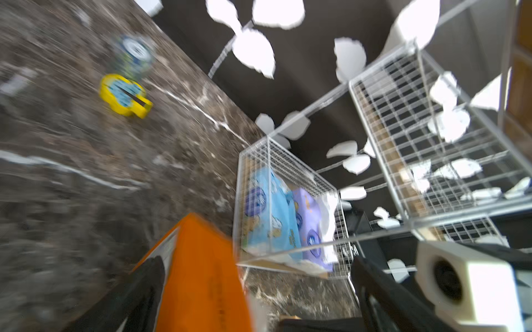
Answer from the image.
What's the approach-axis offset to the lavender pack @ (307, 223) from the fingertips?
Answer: 20.2 cm
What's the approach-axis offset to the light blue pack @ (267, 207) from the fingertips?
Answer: 17.1 cm
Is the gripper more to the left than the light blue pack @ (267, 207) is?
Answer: Yes
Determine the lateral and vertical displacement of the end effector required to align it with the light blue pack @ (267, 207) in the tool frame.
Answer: Right: 1.0 cm; down: 10.7 cm
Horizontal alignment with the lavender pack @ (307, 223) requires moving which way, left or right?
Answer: Right
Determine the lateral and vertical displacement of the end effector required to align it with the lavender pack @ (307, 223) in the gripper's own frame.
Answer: Right: 8.8 cm; down: 17.1 cm
